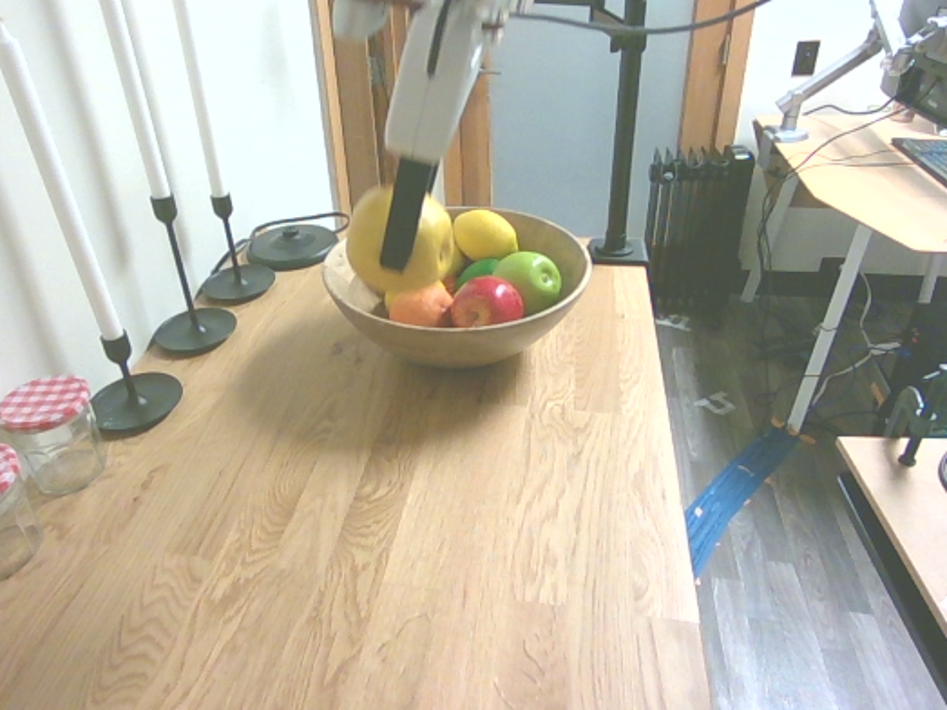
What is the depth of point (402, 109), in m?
0.393
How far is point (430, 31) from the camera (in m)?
0.377
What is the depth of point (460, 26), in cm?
37.6
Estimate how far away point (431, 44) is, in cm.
37.1
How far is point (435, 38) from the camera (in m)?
0.370
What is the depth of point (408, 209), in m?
0.483
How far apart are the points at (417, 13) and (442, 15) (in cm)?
2.2
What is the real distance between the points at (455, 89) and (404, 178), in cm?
9.5
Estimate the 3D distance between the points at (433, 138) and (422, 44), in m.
0.050
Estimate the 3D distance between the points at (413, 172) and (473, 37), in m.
0.107
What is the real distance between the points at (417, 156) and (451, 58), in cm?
8.7
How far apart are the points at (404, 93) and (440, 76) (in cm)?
2.2
